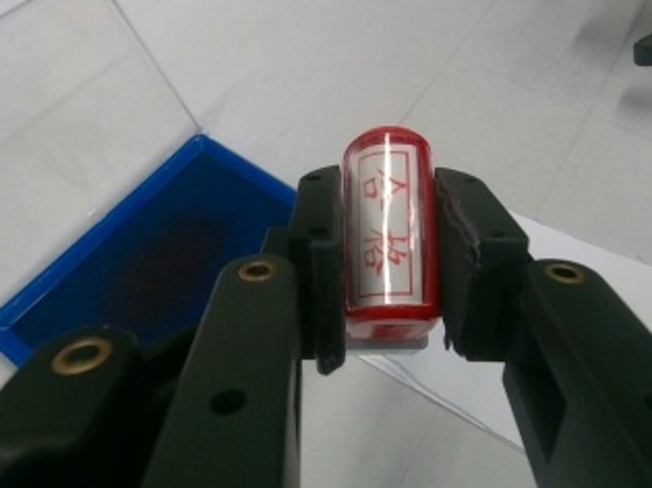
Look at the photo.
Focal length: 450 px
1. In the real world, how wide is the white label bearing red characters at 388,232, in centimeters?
About 1.4 centimeters
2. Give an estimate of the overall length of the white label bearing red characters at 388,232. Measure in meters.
About 0.037 meters
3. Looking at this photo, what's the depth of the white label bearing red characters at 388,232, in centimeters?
About 10.0 centimeters
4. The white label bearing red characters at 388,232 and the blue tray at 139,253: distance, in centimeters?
About 14.9 centimeters
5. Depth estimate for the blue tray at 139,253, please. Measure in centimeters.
About 20.5 centimeters
